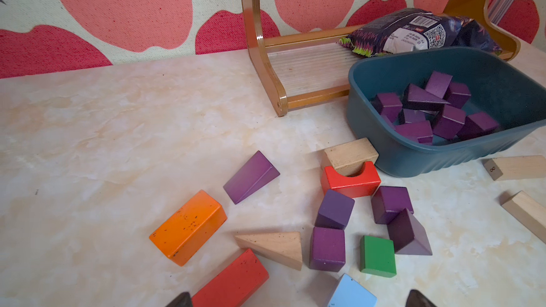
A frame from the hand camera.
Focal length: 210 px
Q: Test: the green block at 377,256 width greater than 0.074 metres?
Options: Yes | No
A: No
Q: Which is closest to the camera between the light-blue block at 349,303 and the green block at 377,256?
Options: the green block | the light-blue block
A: the light-blue block
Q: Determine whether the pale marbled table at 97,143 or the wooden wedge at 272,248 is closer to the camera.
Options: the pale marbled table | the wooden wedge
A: the wooden wedge
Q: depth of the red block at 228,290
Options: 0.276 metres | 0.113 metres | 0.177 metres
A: 0.177 metres
